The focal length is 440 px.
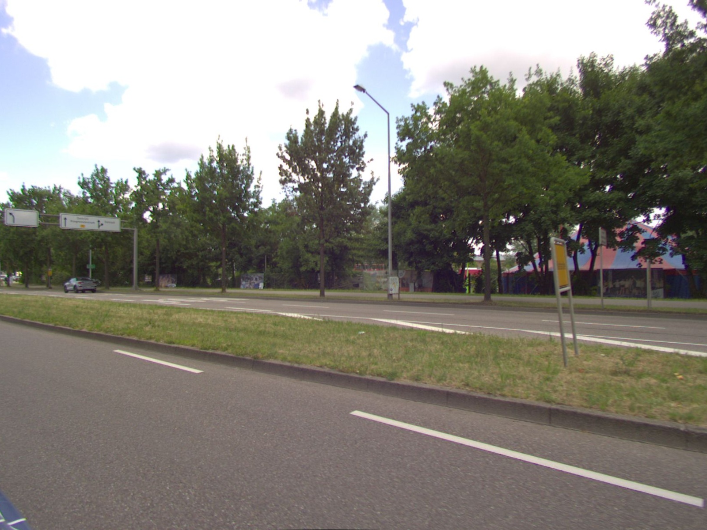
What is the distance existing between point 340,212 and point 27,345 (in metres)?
18.6

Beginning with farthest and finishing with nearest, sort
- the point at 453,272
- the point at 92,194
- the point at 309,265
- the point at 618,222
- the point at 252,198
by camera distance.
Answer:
the point at 92,194
the point at 309,265
the point at 453,272
the point at 252,198
the point at 618,222

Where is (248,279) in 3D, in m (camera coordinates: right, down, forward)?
(-11.29, 1.55, 46.78)

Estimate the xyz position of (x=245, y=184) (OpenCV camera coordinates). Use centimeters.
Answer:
(-756, -547, 3045)

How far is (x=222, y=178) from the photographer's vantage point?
107 ft

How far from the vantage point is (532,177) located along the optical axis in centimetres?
1745

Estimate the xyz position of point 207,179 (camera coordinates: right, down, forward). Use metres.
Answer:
(-10.47, -5.97, 31.09)

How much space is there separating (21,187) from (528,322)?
66804 mm

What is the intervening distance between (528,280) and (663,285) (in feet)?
25.0

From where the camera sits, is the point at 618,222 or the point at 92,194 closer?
the point at 618,222

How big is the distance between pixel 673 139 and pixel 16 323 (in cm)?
1996

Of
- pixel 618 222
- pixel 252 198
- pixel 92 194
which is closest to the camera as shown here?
pixel 618 222

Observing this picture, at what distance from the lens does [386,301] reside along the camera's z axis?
69.1 ft

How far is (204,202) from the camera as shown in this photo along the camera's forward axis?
97.9 feet

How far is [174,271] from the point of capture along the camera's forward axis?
53.8 metres

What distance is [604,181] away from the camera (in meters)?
26.6

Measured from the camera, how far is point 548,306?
1668 cm

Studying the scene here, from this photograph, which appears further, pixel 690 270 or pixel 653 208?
pixel 690 270

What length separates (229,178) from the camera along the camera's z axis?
31.3 metres

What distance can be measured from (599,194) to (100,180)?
44.6 m

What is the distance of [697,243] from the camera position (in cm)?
2244

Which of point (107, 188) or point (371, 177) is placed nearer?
point (371, 177)

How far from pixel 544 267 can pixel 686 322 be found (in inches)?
742
